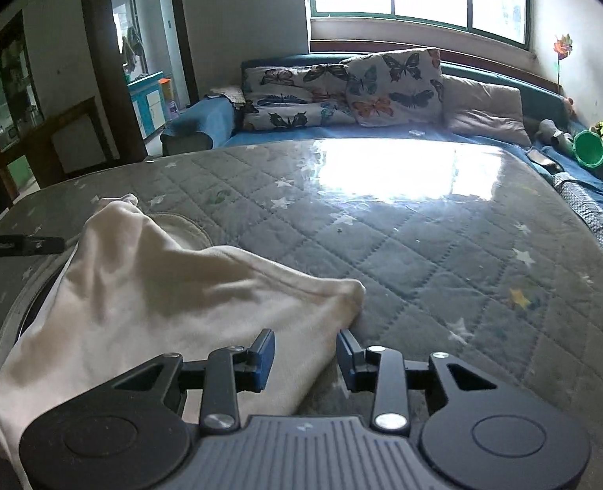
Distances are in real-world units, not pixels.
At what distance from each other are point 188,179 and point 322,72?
1.383 metres

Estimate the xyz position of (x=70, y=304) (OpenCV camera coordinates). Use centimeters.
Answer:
(-21.4, 5.0, 20.4)

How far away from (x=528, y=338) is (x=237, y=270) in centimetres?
24.5

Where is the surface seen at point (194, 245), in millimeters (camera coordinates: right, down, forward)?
(-107, -1, 282)

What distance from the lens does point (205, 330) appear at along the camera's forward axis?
205 millimetres

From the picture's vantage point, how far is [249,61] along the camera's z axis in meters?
1.570

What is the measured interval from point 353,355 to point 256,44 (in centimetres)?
196.5

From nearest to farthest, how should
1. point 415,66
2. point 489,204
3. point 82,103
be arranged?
1. point 489,204
2. point 415,66
3. point 82,103

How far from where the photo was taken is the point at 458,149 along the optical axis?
417 millimetres

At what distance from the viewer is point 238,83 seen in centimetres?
168.1

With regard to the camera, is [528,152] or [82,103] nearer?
[528,152]

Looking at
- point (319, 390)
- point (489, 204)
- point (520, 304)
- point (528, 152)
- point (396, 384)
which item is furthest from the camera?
point (528, 152)

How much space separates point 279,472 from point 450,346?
0.176m

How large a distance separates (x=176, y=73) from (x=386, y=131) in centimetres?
344.2

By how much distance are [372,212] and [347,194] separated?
4.4 cm

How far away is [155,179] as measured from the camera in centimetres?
41.6

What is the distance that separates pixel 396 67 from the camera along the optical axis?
1359 millimetres

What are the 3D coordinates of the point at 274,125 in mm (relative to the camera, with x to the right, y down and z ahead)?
(-138, -617, 1424)

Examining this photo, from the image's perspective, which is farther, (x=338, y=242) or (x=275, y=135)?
(x=275, y=135)

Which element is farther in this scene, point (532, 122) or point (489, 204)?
point (532, 122)

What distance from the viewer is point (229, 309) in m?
0.218

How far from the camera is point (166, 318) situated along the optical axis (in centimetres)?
21.6

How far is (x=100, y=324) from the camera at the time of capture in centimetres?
21.2
